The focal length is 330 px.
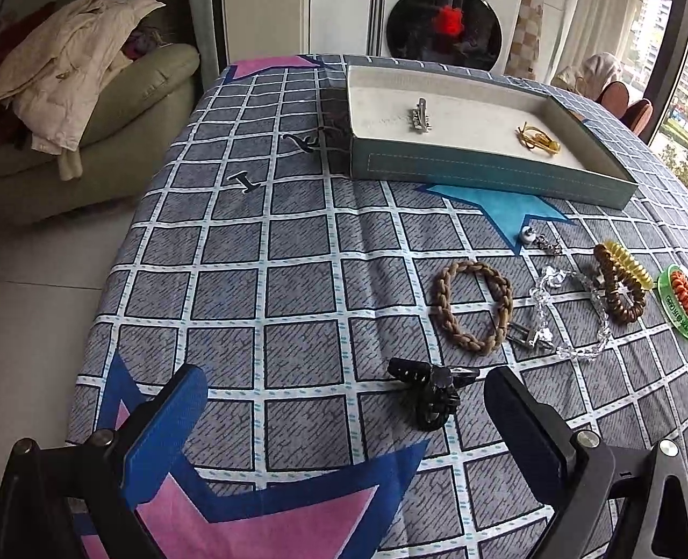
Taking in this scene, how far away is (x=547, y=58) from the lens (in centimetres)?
113.2

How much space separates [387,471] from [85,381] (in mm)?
161

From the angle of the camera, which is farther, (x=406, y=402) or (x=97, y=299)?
(x=97, y=299)

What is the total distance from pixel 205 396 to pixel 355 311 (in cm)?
9.1

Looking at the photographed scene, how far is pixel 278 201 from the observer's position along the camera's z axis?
226 millimetres

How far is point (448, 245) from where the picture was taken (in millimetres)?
204

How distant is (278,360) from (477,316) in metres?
0.108

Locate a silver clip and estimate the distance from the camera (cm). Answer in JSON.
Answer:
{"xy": [420, 115], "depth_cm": 29.8}

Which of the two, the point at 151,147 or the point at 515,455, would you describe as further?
the point at 151,147

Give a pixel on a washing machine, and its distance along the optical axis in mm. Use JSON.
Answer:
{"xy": [443, 6], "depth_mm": 933}

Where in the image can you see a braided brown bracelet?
(472, 305)

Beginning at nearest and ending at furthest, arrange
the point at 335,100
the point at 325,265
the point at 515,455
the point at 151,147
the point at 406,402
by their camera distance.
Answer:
the point at 515,455 → the point at 406,402 → the point at 325,265 → the point at 335,100 → the point at 151,147

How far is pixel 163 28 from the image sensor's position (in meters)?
0.795

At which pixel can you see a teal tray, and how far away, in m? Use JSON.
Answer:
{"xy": [490, 164], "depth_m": 0.224}

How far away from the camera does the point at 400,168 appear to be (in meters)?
0.233

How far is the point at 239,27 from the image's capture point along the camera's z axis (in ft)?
2.668

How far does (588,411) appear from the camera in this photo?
0.136m

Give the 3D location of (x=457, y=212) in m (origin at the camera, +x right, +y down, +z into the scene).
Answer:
(0.081, -0.048, 0.225)

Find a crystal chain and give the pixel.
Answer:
[574,319]

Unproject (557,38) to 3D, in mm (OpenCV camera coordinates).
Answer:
(1069, -1194, 1062)

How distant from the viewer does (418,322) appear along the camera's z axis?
0.168 meters

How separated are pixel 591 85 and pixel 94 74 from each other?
5.246ft
